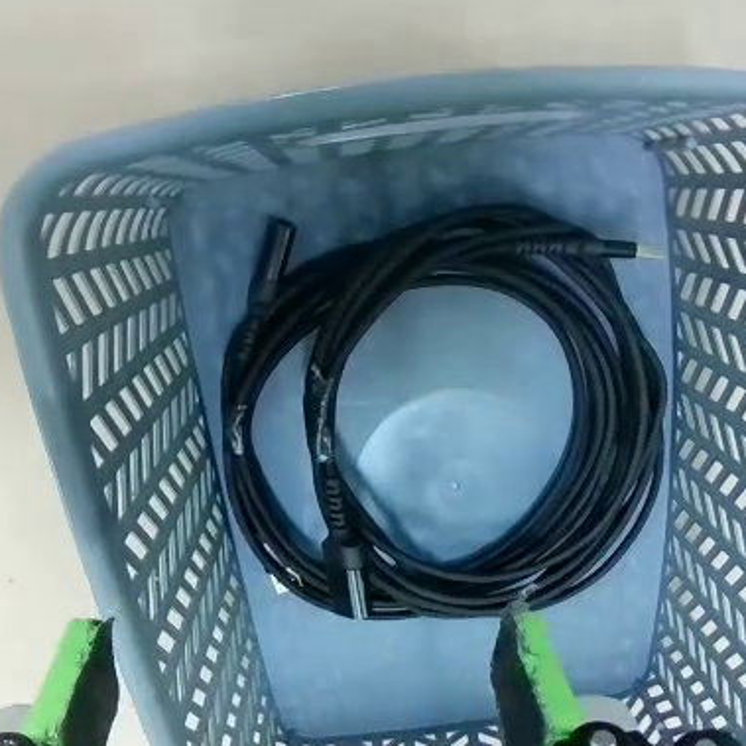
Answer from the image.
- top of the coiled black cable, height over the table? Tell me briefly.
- It reaches 1.9 cm.
